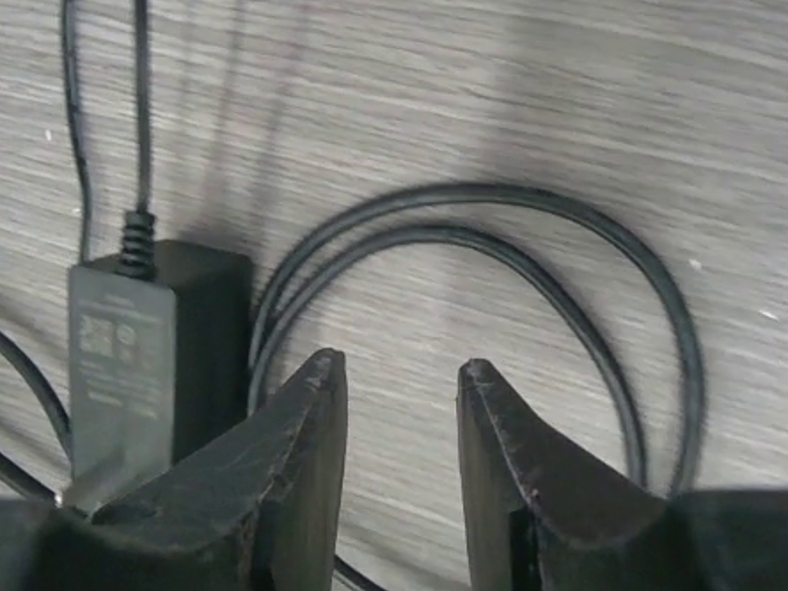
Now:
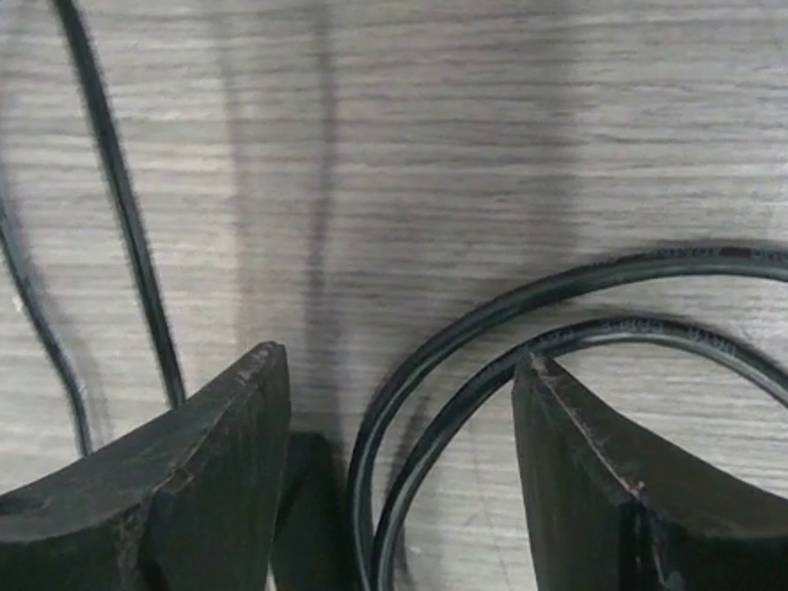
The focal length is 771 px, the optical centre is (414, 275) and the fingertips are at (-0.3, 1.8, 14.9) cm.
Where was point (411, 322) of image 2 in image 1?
[317, 203]
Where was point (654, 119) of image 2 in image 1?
[503, 84]
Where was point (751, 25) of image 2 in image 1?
[578, 30]
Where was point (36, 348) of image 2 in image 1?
[54, 173]
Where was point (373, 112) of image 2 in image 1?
[317, 43]
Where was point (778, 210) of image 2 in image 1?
[579, 168]
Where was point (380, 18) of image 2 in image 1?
out of view
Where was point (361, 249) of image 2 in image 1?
[291, 141]
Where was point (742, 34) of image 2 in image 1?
[571, 35]
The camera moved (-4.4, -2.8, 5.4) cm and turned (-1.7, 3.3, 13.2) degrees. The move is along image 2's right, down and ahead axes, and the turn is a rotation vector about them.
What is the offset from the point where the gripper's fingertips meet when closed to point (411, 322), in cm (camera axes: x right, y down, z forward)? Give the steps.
Match in image 1: (317, 203)
Lens distortion: small
With the camera's turn undone = (317, 203) rotated by (1.7, -3.3, -13.2) degrees = (255, 209)
Disparity in x = 255 - 411 = -156 px
Pixels from centre = 255 - 414 = -159 px
Depth = (focal length × move right - pixels from centre × move ahead) / disparity = (771 × (-4.4) - (-159) × 5.4) / (-156) = (-3392.4 - (-858.6)) / (-156) = -2533.8 / (-156) = 16.2 cm
Right of the camera = (x - centre x) × depth / focal length = (411 - 414) × 16.2 / 771 = -0.1 cm
Down from the camera = (y - centre y) × depth / focal length = (322 - 275) × 16.2 / 771 = 1.0 cm
Offset = (right, down, depth) - fingertips = (-0.1, 1.0, 16.2) - (-0.3, 1.8, 14.9) = (0.2, -0.8, 1.3) cm
If I closed now, would that point be between the fingertips? maybe
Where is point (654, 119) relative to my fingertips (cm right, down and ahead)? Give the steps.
Match in image 1: (503, 84)
Lens distortion: small
With the camera's turn undone = (503, 84) rotated by (1.7, -3.3, -13.2) degrees = (410, 50)
Disparity in x = 410 - 654 = -244 px
Pixels from centre = 410 - 414 = -4 px
Depth = (focal length × move right - pixels from centre × move ahead) / disparity = (771 × (-4.4) - (-4) × 5.4) / (-244) = (-3392.4 - (-21.6)) / (-244) = -3370.8 / (-244) = 13.8 cm
Right of the camera = (x - centre x) × depth / focal length = (654 - 414) × 13.8 / 771 = 4.3 cm
Down from the camera = (y - centre y) × depth / focal length = (119 - 275) × 13.8 / 771 = -2.8 cm
Offset = (right, down, depth) - fingertips = (4.3, -2.8, 13.8) - (-0.3, 1.8, 14.9) = (4.6, -4.6, -1.1) cm
If I closed now, would that point be between the fingertips? no
